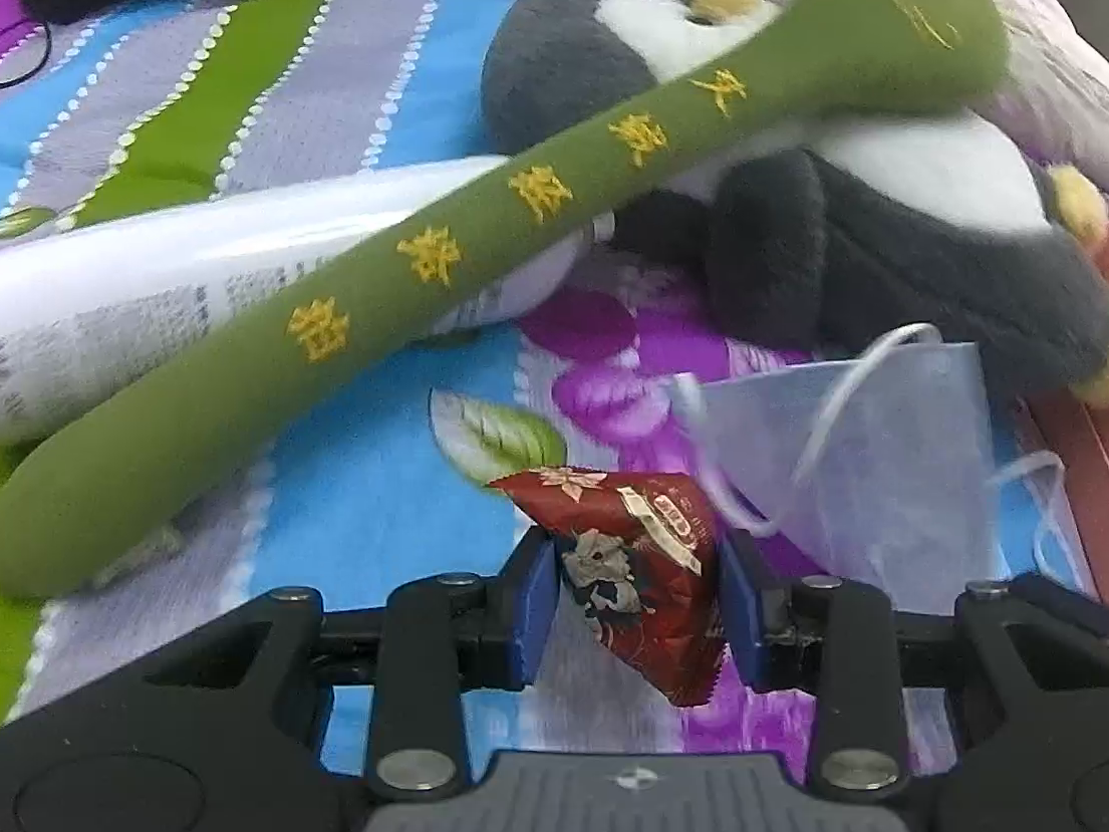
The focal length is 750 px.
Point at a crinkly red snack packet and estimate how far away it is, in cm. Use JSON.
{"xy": [642, 575], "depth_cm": 14.3}
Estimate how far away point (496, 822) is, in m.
0.054
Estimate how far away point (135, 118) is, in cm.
26.3
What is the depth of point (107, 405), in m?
0.162
